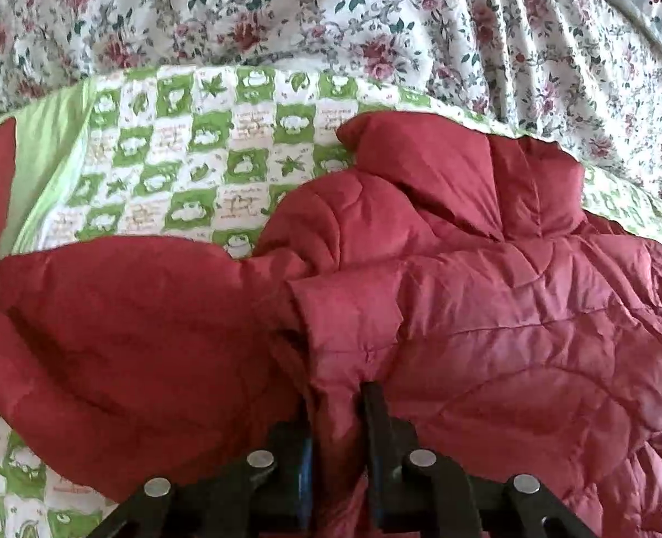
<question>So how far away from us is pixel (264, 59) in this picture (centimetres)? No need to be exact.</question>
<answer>29 cm</answer>
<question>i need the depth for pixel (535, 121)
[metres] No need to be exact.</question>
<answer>0.37 m</answer>
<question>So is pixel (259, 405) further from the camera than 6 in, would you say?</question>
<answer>nope</answer>
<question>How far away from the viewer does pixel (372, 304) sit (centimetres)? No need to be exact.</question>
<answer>14 cm</answer>
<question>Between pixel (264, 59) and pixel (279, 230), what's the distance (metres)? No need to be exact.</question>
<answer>0.21 m</answer>
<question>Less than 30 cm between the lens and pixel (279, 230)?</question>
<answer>yep</answer>
